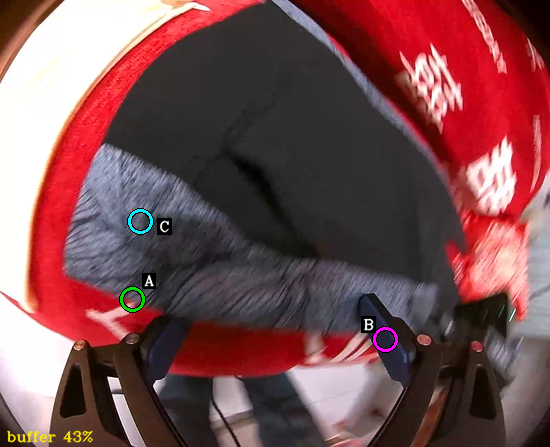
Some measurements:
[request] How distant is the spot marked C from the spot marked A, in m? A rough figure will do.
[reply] 0.04
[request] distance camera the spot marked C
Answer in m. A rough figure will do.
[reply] 0.08
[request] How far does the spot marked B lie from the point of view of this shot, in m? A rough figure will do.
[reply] 0.08
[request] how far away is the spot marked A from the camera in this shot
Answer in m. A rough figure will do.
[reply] 0.08
